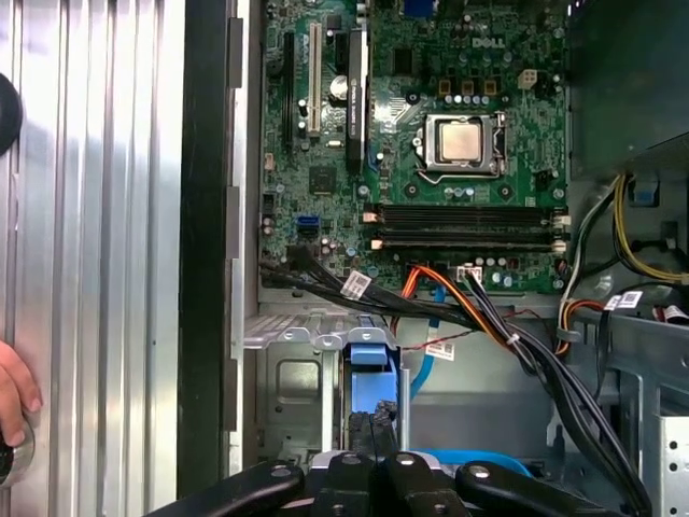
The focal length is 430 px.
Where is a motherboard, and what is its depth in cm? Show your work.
Position in the image: (415, 115)
Edge pixels: (264, 147), (564, 147)
Apparent size = 564 - 264 = 300 px
Actual size ≈ 24.1 cm
Depth = focal length × actual size / apparent size = 430 × 24.1 / 300 = 34.5 cm
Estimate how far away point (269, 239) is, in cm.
33.7
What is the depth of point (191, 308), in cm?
18.1
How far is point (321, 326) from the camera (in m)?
0.23
